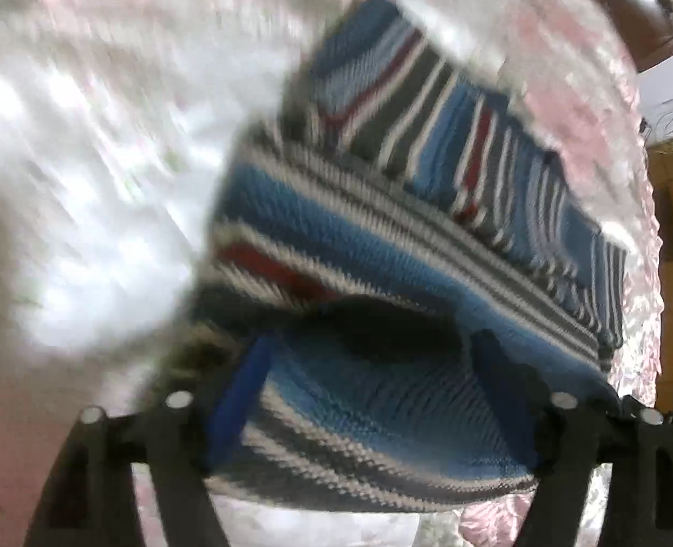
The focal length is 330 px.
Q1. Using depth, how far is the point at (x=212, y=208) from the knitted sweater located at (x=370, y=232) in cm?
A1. 8.7 cm

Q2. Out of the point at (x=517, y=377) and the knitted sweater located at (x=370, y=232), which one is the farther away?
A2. the knitted sweater located at (x=370, y=232)

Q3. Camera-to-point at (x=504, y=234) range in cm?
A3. 25.4 cm

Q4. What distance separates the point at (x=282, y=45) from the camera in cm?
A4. 17.9 cm

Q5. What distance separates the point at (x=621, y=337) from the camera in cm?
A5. 35.6 cm

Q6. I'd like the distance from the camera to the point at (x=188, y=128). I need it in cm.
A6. 14.3 cm

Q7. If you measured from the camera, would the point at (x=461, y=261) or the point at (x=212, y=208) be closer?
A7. the point at (x=212, y=208)

